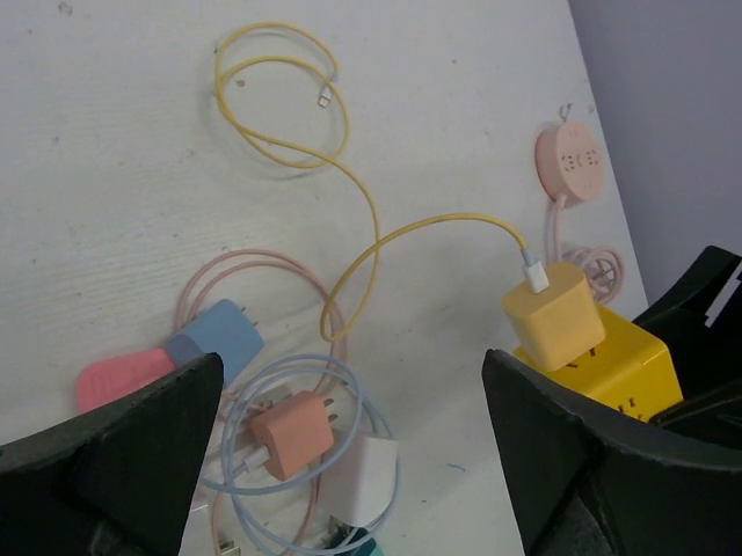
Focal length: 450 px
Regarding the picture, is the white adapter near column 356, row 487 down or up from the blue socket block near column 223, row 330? Down.
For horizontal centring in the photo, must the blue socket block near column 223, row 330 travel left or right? Right.
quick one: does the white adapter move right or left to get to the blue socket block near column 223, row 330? Left.
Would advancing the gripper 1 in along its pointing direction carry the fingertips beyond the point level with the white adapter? Yes.
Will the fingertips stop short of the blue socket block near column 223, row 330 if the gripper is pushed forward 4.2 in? No.
